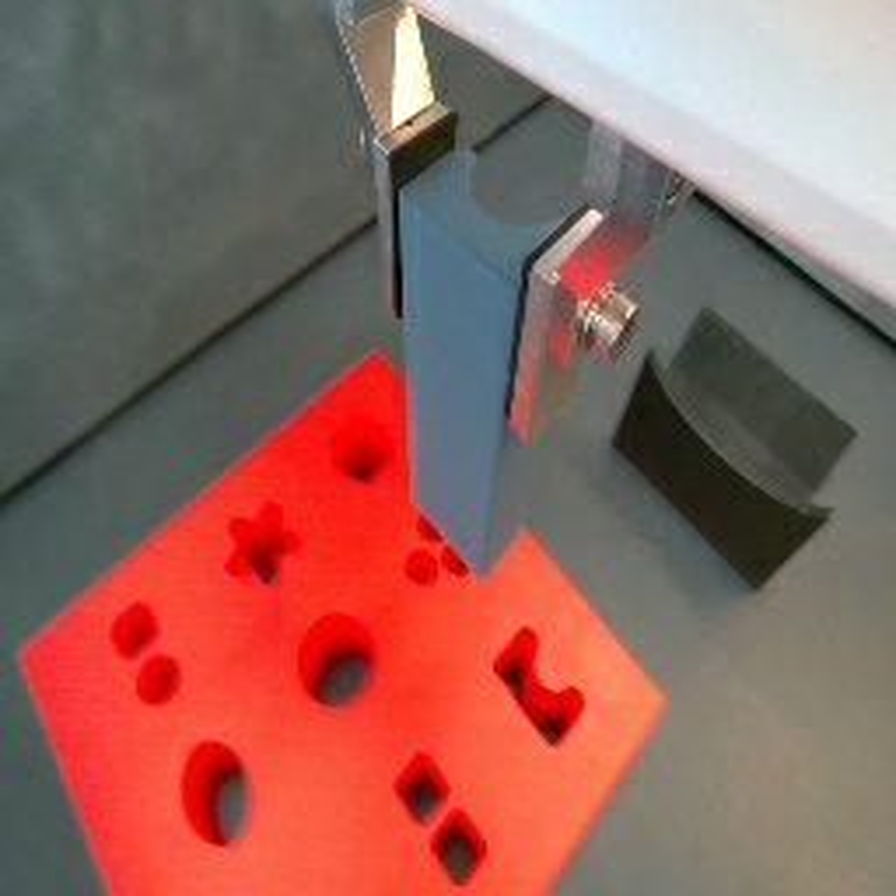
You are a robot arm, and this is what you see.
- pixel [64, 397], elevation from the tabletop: 2.3 cm
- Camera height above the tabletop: 32.0 cm
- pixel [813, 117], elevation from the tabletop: 28.6 cm
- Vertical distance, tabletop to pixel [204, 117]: 8.6 cm
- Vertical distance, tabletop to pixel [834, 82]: 28.8 cm
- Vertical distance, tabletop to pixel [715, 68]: 28.6 cm
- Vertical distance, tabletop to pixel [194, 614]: 4.9 cm
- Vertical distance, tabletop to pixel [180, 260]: 4.2 cm
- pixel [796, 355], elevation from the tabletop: 0.0 cm
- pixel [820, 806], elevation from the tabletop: 0.0 cm
